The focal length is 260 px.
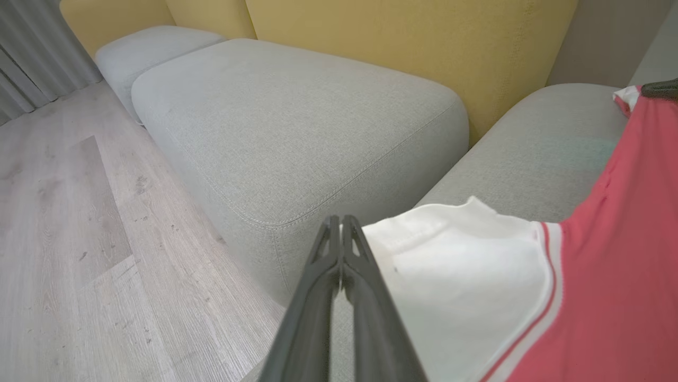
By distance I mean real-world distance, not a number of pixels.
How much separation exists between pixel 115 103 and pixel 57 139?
1.491ft

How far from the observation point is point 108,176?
1.162 metres

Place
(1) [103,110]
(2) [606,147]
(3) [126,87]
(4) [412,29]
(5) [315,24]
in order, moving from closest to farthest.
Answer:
1. (2) [606,147]
2. (4) [412,29]
3. (5) [315,24]
4. (3) [126,87]
5. (1) [103,110]

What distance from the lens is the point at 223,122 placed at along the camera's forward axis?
0.554 metres

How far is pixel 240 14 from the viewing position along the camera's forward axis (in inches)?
44.96

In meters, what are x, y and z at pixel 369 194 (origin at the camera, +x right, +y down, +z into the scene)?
(0.051, -0.013, 0.433)

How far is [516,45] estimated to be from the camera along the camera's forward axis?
0.498 metres

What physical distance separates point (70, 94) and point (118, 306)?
2.676 metres

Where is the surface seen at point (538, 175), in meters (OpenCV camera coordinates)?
(0.248, -0.033, 0.314)

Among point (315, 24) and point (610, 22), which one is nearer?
point (610, 22)

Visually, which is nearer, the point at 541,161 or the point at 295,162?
the point at 541,161

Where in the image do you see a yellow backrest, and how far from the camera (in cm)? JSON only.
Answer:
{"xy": [412, 47], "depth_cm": 63.9}

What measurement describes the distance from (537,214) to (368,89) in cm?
41.6

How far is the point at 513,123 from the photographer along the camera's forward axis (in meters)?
0.429

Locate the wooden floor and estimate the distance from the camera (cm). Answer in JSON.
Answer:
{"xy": [69, 213], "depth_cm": 101.3}

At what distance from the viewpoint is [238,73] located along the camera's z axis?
736 millimetres

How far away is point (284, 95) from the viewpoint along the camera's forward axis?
0.586 m

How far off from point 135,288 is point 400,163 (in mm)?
809

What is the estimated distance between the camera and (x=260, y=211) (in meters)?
0.392
